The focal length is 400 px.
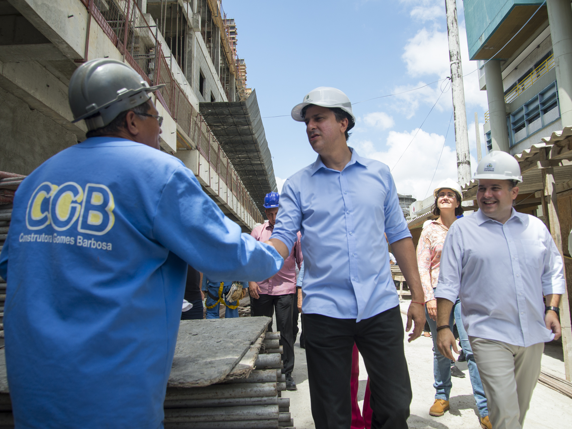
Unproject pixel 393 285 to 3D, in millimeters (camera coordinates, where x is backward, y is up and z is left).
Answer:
(-2364, -429, -644)

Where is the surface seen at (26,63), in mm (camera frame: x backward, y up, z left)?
(-6362, 2406, 4127)

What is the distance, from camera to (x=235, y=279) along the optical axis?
5.27 feet

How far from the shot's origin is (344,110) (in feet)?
8.22

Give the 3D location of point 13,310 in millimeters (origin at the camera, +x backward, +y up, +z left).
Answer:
(-1289, -310, 875)

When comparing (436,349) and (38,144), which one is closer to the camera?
(436,349)

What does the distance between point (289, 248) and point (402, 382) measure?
0.96 meters

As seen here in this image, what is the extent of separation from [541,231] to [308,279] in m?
1.76

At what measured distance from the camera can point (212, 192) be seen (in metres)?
16.5

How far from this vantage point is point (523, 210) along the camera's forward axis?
9823 millimetres

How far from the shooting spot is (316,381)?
2181mm

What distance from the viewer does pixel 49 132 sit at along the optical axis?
7.58 m

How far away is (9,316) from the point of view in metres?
1.30

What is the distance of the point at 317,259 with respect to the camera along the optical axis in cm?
232

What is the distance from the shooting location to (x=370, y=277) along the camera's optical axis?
2.24 m

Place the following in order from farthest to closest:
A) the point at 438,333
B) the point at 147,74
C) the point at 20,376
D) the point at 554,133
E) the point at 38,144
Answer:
1. the point at 147,74
2. the point at 38,144
3. the point at 554,133
4. the point at 438,333
5. the point at 20,376

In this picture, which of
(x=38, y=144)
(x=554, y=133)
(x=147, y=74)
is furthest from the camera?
(x=147, y=74)

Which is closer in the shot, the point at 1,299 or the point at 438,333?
the point at 438,333

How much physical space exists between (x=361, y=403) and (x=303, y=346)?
2.87 metres

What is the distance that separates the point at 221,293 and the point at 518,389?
4886 millimetres

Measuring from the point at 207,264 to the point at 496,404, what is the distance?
6.99 feet

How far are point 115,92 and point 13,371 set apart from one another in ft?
3.30

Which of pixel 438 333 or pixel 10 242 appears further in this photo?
pixel 438 333
